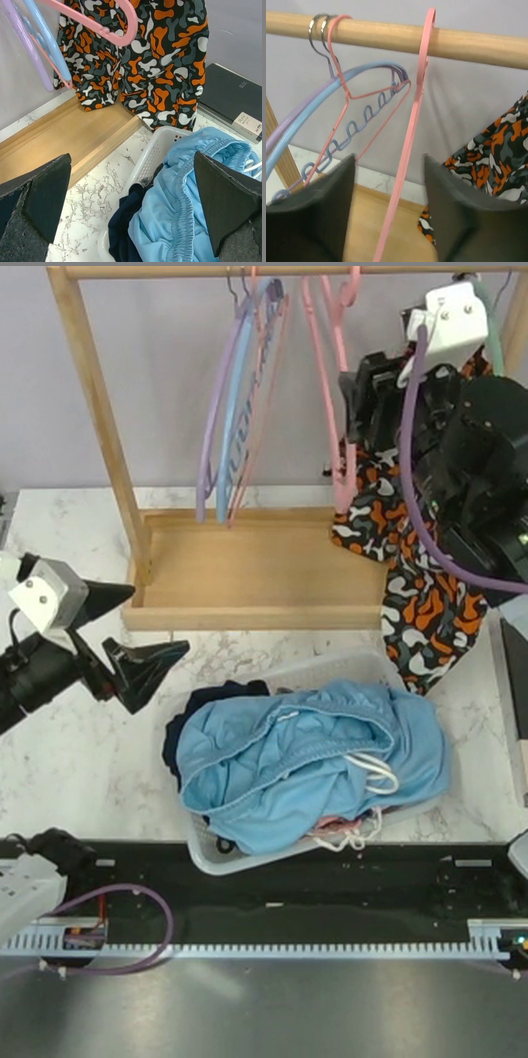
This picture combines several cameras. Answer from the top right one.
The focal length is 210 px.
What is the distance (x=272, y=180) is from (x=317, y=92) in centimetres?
63.4

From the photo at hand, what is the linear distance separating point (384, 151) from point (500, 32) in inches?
18.63

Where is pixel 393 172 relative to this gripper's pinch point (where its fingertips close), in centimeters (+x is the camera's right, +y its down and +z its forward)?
(-1.0, 12.8, 62.3)

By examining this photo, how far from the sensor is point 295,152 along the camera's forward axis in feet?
2.815

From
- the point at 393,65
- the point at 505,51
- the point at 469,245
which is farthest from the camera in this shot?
the point at 393,65

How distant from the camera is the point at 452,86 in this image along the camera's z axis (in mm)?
504

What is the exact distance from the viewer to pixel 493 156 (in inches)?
16.51

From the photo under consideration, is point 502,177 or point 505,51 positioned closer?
point 505,51

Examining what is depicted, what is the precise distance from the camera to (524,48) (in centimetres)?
18.7

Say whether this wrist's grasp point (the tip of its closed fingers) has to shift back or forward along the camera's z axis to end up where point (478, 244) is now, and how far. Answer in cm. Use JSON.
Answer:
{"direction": "back", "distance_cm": 9.2}

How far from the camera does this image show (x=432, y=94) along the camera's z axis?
1.750 feet

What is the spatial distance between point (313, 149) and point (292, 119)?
0.657m

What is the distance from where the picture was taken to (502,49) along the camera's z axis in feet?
0.631

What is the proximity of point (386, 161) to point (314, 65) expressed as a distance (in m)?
0.387

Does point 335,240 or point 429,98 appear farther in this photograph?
point 429,98

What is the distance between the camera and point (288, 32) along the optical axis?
0.255 meters

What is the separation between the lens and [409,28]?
0.693 feet

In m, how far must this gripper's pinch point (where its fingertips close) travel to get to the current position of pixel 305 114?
0.149

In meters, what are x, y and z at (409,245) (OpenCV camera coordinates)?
(0.036, 0.320, 0.590)

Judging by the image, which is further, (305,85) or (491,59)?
(305,85)

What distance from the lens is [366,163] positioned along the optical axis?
799 millimetres

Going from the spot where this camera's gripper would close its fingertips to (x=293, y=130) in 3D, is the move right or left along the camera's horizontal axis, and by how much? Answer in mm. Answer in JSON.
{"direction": "left", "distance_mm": 112}

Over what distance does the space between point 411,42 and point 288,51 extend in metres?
0.528

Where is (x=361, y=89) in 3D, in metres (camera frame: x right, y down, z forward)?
(-0.099, -0.117, 0.596)

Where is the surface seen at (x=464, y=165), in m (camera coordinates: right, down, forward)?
(0.193, 0.097, 0.609)

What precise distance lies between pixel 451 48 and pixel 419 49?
31 millimetres

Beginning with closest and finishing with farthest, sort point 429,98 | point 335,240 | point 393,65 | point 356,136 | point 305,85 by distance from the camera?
point 335,240, point 393,65, point 429,98, point 305,85, point 356,136
